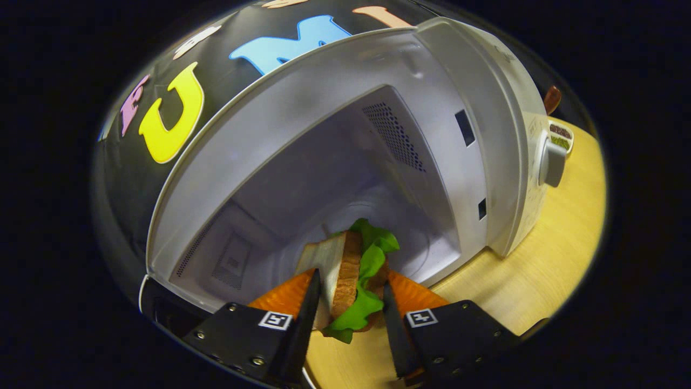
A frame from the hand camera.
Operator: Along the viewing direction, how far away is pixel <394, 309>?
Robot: The depth is 7.4 centimetres.
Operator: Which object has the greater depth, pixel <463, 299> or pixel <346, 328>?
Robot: Pixel <463, 299> is the farther one.
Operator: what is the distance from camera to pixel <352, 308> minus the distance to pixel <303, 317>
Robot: 2.1 centimetres behind.
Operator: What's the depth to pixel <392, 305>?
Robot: Roughly 8.0 centimetres from the viewpoint.
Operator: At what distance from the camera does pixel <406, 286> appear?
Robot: Its depth is about 9.8 centimetres.
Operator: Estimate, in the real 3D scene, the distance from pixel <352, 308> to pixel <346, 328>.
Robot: The distance is about 1.8 centimetres.
